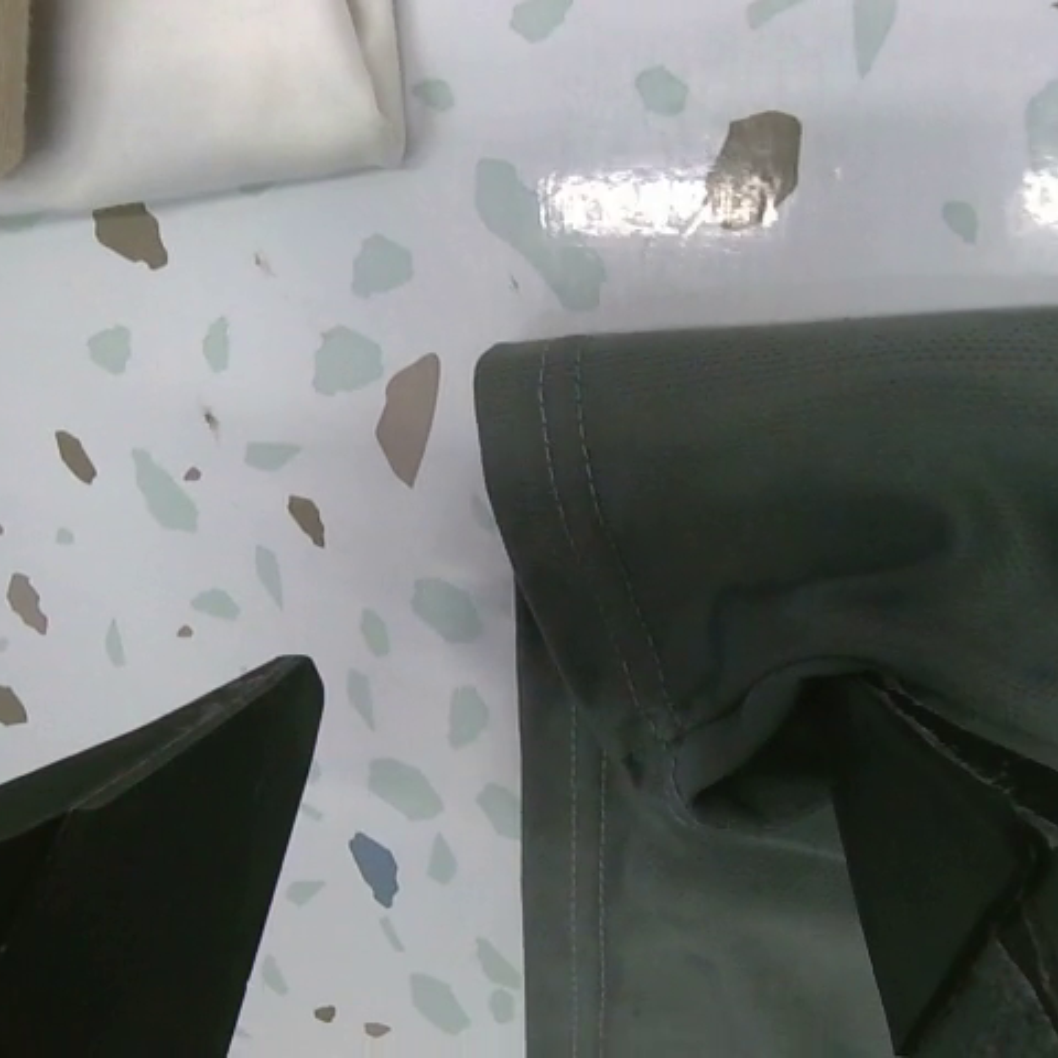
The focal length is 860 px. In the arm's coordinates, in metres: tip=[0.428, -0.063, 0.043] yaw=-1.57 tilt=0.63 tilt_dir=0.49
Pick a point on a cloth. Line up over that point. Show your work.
Cloth: pixel (162, 98)
Where the gripper would land: (582, 659)
Gap right in the image ≈ -0.073 m
Gap up in the image ≈ 0.095 m
Image right, in the arm's axes = (cos(yaw), sin(yaw)) = (cos(-1.57), sin(-1.57)) = (0.001, -1.000)
Image up, in the arm's axes = (-sin(yaw), cos(yaw)) = (1.000, 0.001)
Move = gap right × image right + gap up × image up = -0.073 × (0.001, -1.000) + 0.095 × (1.000, 0.001) = (0.095, 0.073) m
Goal = tip + move = (0.428, -0.063) + (0.095, 0.073) = (0.523, 0.010) m
Distance to move = √(0.095² + 0.073²) = 0.120 m
Lined up before moving (within 0.02 m)? 0.120 ≥ 0.02, so no
